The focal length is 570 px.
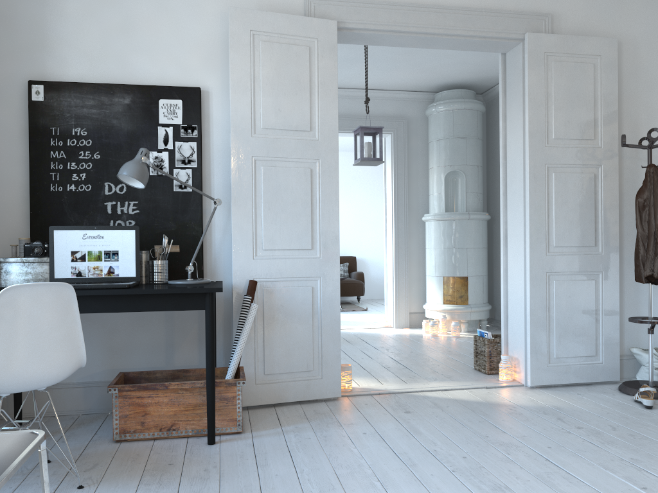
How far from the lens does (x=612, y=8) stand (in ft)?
12.9

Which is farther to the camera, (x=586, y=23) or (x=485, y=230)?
(x=485, y=230)

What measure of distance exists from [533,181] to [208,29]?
89.3 inches

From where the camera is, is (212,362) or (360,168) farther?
(360,168)

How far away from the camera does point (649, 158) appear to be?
3.62 m

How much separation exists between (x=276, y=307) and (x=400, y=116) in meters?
4.13

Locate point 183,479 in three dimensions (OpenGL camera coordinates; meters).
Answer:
(-0.59, -0.91, -2.33)

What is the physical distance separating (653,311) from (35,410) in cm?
388

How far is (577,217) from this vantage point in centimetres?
381

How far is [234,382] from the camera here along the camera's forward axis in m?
2.87

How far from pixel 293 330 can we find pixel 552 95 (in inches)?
90.4

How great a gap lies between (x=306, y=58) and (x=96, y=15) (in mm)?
1247

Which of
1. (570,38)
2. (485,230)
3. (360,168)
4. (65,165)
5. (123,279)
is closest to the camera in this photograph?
(123,279)

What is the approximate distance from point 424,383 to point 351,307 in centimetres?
548

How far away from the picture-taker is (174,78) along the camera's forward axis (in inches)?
134

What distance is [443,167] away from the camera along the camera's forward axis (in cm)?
642

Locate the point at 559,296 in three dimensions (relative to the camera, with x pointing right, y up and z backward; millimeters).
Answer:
(1531, -262, -3788)

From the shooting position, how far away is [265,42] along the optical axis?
3.36 m

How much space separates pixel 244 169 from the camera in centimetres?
332

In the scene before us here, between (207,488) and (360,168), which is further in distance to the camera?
(360,168)

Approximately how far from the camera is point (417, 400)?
350cm

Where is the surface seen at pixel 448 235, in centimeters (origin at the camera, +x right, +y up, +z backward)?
(133, 23, -635)

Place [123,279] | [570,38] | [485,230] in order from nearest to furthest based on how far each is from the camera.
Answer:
[123,279]
[570,38]
[485,230]
